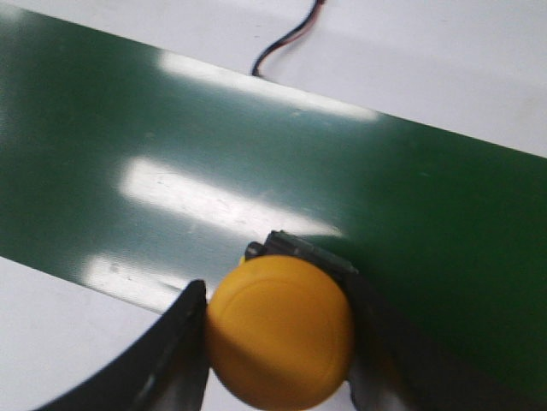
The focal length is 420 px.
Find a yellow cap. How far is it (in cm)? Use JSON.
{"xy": [279, 321], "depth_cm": 9.7}
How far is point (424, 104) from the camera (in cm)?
31.1
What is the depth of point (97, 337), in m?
0.32
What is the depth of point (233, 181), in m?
0.25
